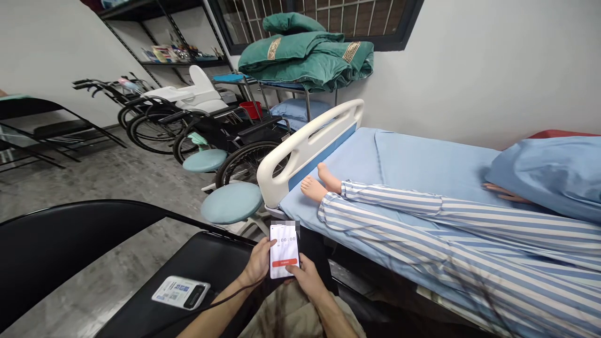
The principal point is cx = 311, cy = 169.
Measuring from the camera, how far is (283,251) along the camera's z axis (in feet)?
1.285

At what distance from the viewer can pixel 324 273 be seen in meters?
0.498

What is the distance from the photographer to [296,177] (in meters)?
0.589

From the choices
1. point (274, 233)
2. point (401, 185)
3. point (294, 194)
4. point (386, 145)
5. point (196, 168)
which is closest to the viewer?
point (274, 233)

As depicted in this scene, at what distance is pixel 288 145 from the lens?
460 millimetres

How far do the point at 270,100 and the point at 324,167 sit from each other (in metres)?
1.742

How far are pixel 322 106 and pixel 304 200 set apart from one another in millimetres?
1314

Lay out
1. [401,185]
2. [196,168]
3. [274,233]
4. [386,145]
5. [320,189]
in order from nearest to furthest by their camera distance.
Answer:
[274,233]
[320,189]
[401,185]
[386,145]
[196,168]

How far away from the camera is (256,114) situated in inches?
66.24

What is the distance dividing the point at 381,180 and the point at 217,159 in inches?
39.84

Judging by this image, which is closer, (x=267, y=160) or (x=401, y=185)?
(x=267, y=160)

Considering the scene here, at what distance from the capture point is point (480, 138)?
1447 mm

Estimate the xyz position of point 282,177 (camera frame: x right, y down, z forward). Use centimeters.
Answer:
(-10.2, 3.8, 51.2)

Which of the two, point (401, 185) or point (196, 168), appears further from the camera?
point (196, 168)

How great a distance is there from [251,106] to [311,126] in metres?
1.554

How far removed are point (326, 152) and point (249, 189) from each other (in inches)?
18.34

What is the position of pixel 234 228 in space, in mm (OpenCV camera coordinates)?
(-553, 549, 1040)

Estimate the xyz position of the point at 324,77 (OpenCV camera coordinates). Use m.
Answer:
(0.073, -0.686, 0.829)

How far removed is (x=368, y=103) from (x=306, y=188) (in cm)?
135.1

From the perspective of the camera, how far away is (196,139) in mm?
1262

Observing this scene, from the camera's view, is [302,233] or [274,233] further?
[302,233]

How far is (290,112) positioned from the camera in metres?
1.382

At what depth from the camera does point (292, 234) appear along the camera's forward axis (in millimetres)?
413
